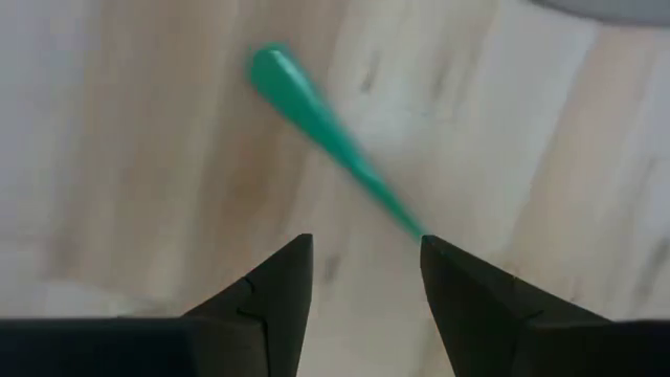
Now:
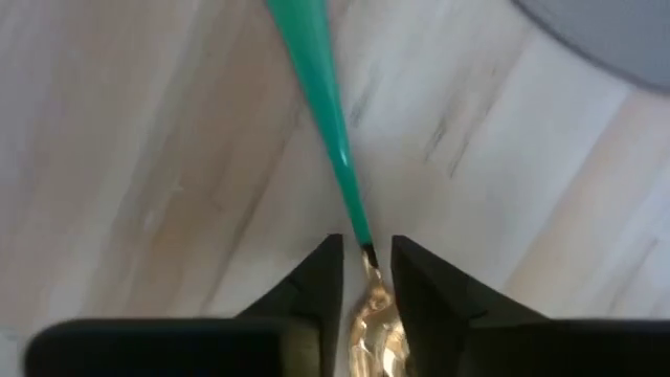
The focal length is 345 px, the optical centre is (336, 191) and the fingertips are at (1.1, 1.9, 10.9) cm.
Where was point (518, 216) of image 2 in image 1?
[516, 155]
